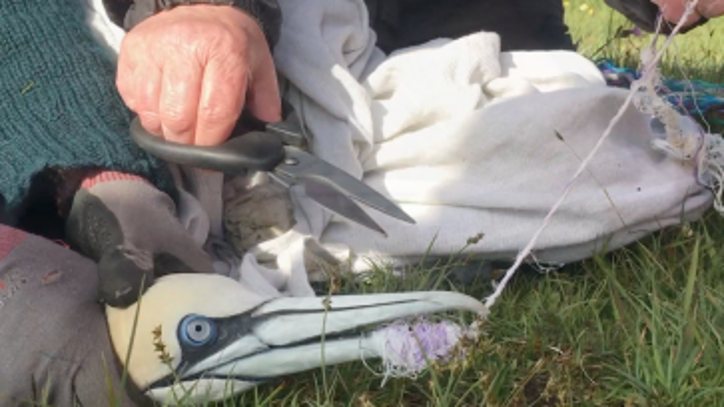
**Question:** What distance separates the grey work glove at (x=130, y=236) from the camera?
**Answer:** 84.4 cm

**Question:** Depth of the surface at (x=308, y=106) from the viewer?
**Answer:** 97.4 cm

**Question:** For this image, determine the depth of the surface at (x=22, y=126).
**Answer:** 91.3 cm

